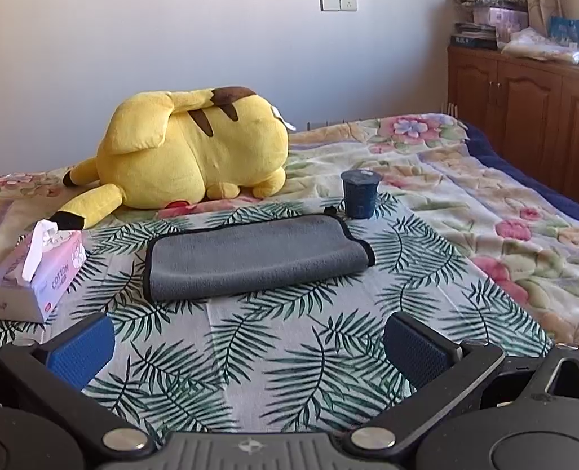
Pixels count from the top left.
The dark blue cup seen at <359, 194> vs the pink tissue box seen at <37, 274>, which is nearer the lens?
Answer:
pink tissue box
Estimate depth: the dark hem seen at <147, 271>. Measure in cm. Number only.
Answer:
52.7
The palm-leaf cloth seen at <248, 336> and the yellow plush toy seen at <186, 162>: which of them is farther from the lens?
Answer:
yellow plush toy
